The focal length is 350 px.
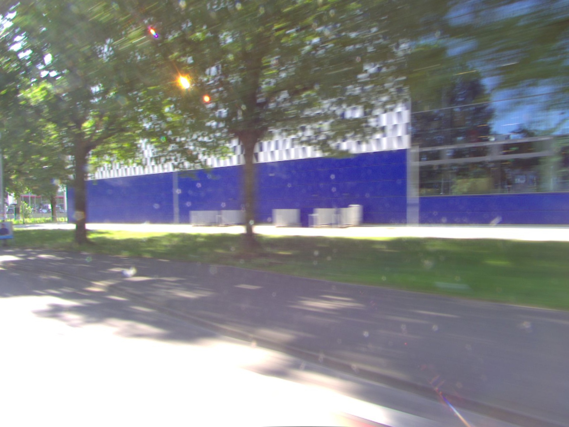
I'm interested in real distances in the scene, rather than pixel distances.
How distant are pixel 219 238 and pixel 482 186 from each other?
15.3 meters

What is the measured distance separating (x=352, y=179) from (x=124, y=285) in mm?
18773

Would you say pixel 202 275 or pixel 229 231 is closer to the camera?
pixel 202 275

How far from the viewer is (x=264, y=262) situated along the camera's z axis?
1016 centimetres

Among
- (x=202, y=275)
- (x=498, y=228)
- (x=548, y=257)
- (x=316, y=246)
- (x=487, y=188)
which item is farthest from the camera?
(x=487, y=188)

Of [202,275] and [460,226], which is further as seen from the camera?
[460,226]

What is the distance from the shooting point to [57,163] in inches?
695

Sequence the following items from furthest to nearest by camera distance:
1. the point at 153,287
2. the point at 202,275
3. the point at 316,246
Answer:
1. the point at 316,246
2. the point at 202,275
3. the point at 153,287

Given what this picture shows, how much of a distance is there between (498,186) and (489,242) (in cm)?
916

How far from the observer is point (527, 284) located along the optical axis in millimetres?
6140

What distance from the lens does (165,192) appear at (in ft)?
114

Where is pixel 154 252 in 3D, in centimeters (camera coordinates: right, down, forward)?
(-490, 143, 1354)

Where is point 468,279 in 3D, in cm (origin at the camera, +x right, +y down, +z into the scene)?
(341, 117, 626)

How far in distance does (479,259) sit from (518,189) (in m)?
12.6

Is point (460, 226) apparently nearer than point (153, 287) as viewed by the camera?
No

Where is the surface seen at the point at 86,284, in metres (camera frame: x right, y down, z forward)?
(-4.76, 1.66, 8.71)

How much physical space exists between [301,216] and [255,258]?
15784 millimetres

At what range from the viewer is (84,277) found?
918cm

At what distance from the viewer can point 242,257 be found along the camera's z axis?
11300 millimetres

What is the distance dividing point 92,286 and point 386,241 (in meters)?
10.3

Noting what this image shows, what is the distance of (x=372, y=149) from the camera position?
2331 cm

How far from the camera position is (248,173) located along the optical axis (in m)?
11.4

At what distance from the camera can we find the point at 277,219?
2420 centimetres
